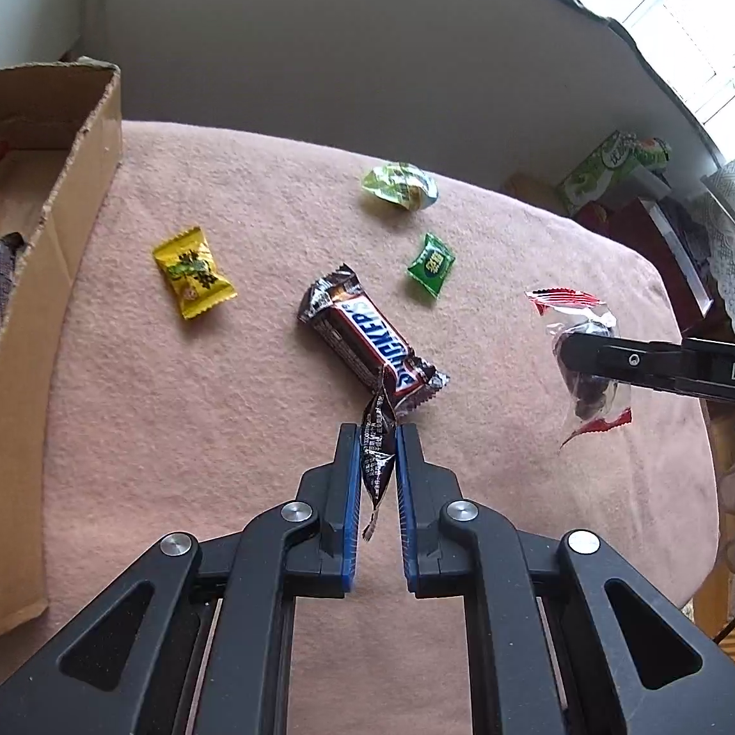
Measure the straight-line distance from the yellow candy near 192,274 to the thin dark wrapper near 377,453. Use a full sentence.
A string stretched from the yellow candy near 192,274 to the thin dark wrapper near 377,453 would measure 12.1cm.
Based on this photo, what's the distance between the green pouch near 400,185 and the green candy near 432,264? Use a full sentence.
The distance from the green pouch near 400,185 to the green candy near 432,264 is 5.7cm.
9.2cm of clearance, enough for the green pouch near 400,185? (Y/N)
Y
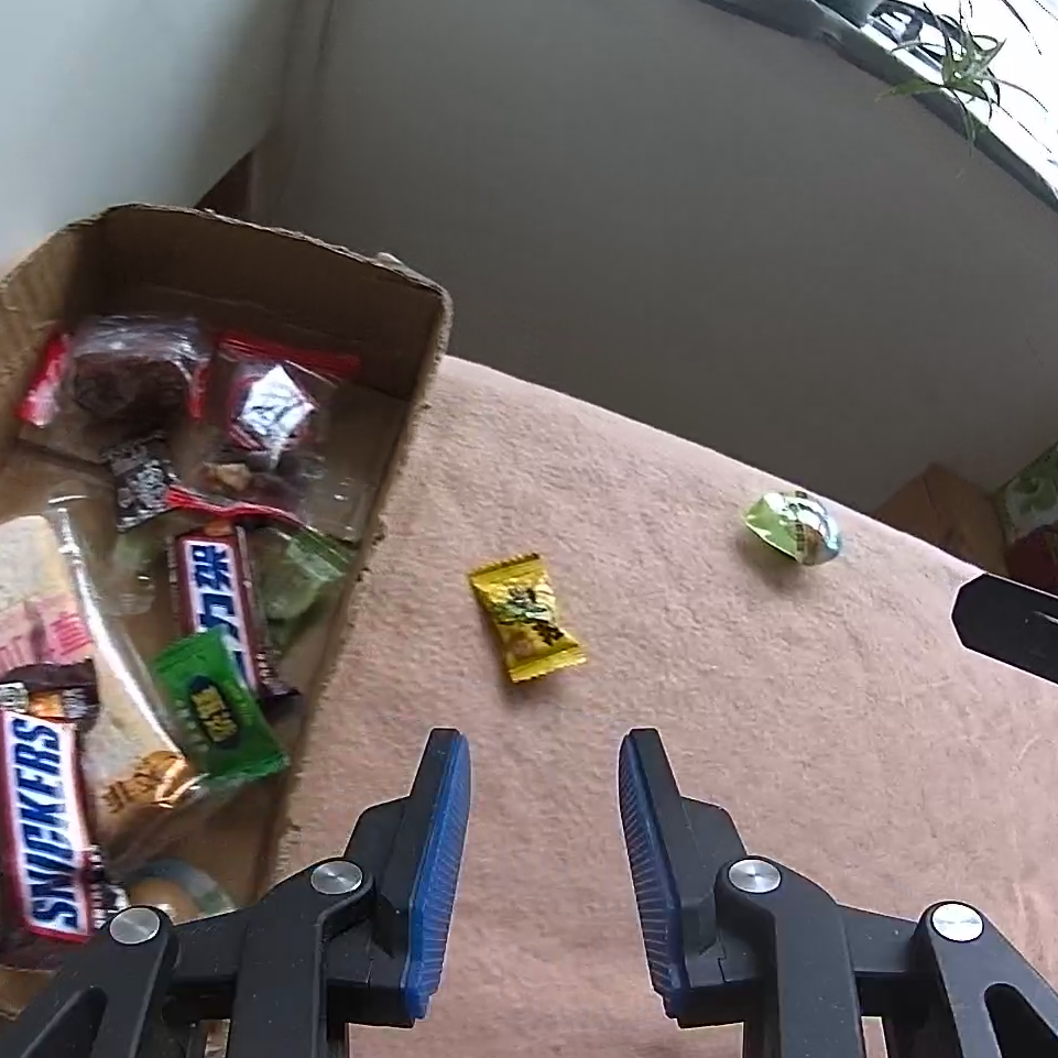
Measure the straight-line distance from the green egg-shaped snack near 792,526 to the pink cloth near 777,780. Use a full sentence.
A string stretched from the green egg-shaped snack near 792,526 to the pink cloth near 777,780 would measure 11.8cm.
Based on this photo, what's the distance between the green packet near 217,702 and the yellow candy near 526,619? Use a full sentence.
The distance from the green packet near 217,702 to the yellow candy near 526,619 is 11.3cm.
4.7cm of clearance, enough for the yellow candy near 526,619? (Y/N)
Y
